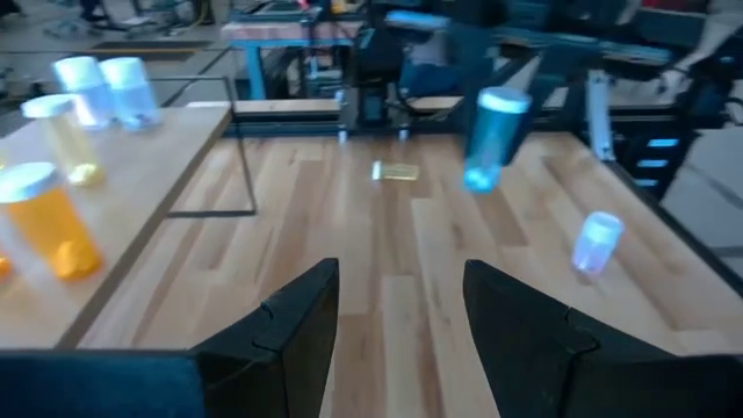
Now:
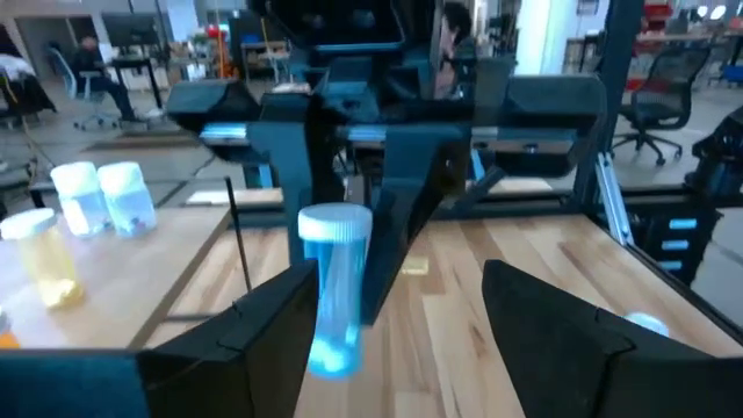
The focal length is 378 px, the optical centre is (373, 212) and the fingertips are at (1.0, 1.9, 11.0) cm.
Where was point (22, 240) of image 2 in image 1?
[45, 120]
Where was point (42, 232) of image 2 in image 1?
[61, 115]
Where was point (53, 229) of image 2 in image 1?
[70, 115]
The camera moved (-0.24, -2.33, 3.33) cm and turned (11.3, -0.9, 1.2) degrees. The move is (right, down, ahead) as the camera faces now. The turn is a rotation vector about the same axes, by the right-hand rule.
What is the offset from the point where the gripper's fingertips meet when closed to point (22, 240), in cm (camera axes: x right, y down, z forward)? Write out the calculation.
Same point in image 1: (45, 120)
Lens distortion: small
Corrected for the turn = (45, 120) rotated by (-11.3, 0.9, -1.2) degrees = (62, 203)
Parallax in x = 62 − 22 = 40 px
Pixels from centre = 62 − 373 = -311 px
Depth = (focal length × move right − pixels from centre × move ahead) ÷ parallax = (378 × (-0.24) − (-311) × 3.33) ÷ 40 = (-90.72 − (-1035.63)) ÷ 40 = 944.91 ÷ 40 = 23.6 cm
Right of the camera ≈ -22.3 cm
Down from the camera ≈ 1.8 cm
From the fingertips = (right, down, depth) − fingertips = (-22.3, 1.8, 23.6) − (1.0, 1.9, 11.0) = (-23.3, -0.1, 12.6) cm
Would closing now pinch that exact spot? no
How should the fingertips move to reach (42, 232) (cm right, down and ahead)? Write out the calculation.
Same point in image 1: (61, 115)
Lens distortion: small
Corrected for the turn = (61, 115) rotated by (-11.3, 0.9, -1.2) degrees = (78, 198)
Parallax in x = 78 − 42 = 36 px
Pixels from centre = 78 − 373 = -295 px
Depth = (focal length × move right − pixels from centre × move ahead) ÷ parallax = (378 × (-0.24) − (-295) × 3.33) ÷ 36 = (-90.72 − (-982.35)) ÷ 36 = 891.63 ÷ 36 = 24.8 cm
Right of the camera ≈ -22.1 cm
Down from the camera ≈ 1.4 cm
From the fingertips = (right, down, depth) − fingertips = (-22.1, 1.4, 24.8) − (1.0, 1.9, 11.0) = (-23.1, -0.5, 13.8) cm
Would closing now pinch that exact spot? no
